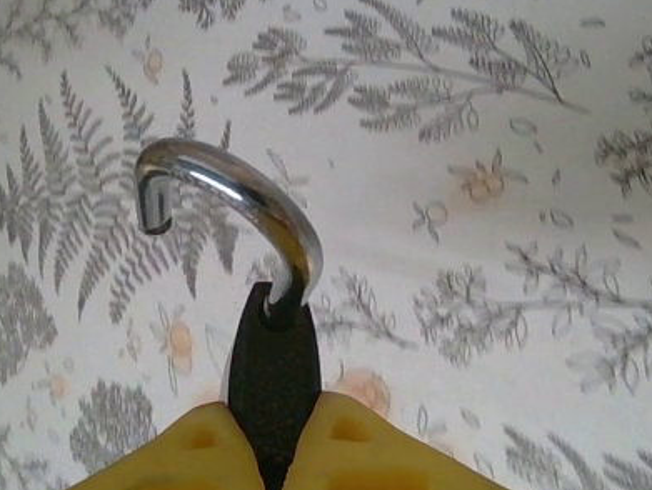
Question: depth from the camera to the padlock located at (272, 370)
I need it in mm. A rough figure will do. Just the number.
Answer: 94

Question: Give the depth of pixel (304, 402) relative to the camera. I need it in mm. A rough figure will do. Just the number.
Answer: 91

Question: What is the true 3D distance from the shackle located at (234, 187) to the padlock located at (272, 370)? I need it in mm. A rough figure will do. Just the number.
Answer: 27

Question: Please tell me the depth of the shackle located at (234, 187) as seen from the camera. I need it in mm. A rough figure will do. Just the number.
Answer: 88

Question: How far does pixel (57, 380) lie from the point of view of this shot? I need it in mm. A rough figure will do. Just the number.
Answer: 272

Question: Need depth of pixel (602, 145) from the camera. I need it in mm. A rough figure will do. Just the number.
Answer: 151

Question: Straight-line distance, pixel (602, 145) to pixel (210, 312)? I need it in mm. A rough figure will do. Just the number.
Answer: 130

